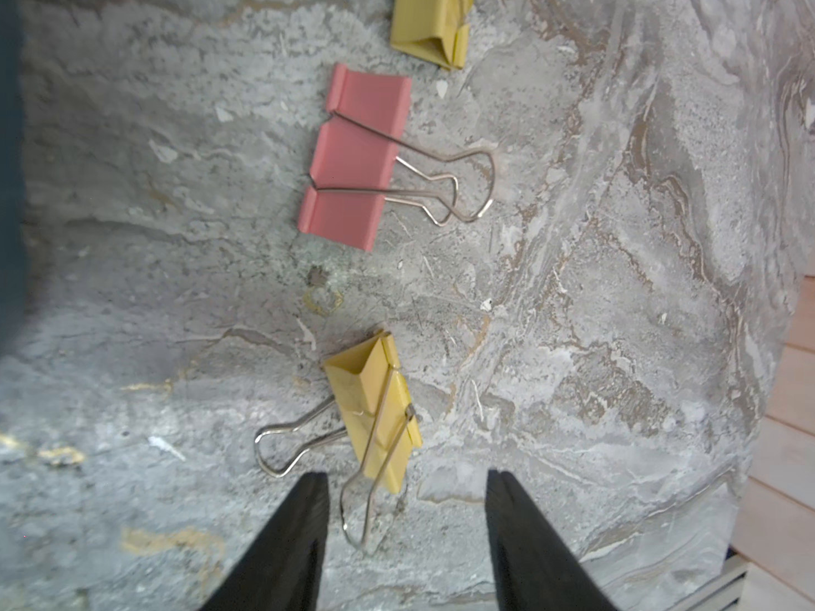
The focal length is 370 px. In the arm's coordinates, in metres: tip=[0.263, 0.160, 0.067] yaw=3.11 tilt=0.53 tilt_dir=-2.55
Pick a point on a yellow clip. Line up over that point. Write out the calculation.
Yellow clip: at (372, 406)
Going straight down, the gripper lands at: (366, 418)
Offset right in the image ≈ 0.002 m
Offset up in the image ≈ 0.005 m
Image right, in the arm's axes = (cos(yaw), sin(yaw)) = (cos(3.11), sin(3.11)) = (-1.000, 0.032)
Image up, in the arm's axes = (-sin(yaw), cos(yaw)) = (-0.032, -1.000)
Move = offset right · image right + offset up · image up = 0.002 · (-1.000, 0.032) + 0.005 · (-0.032, -1.000) = (-0.002, -0.005) m
New position = tip + move = (0.263, 0.160) + (-0.002, -0.005) = (0.261, 0.155) m
Length of the move = √((-0.002)² + (-0.005)²) = 0.005 m
Already lined up (within 0.02 m)? 0.005 < 0.02, so yes
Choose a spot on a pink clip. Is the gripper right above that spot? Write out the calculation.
Pink clip: at (355, 162)
Going straight down, the gripper lands at: (366, 418)
Offset right in the image ≈ -0.001 m
Offset up in the image ≈ 0.080 m
Image right, in the arm's axes = (cos(yaw), sin(yaw)) = (cos(3.11), sin(3.11)) = (-1.000, 0.032)
Image up, in the arm's axes = (-sin(yaw), cos(yaw)) = (-0.032, -1.000)
Move = offset right · image right + offset up · image up = -0.001 · (-1.000, 0.032) + 0.080 · (-0.032, -1.000) = (-0.002, -0.080) m
New position = tip + move = (0.263, 0.160) + (-0.002, -0.080) = (0.261, 0.080) m
Length of the move = √((-0.002)² + (-0.080)²) = 0.080 m
Lined up (within 0.02 m)? 0.080 ≥ 0.02, so no
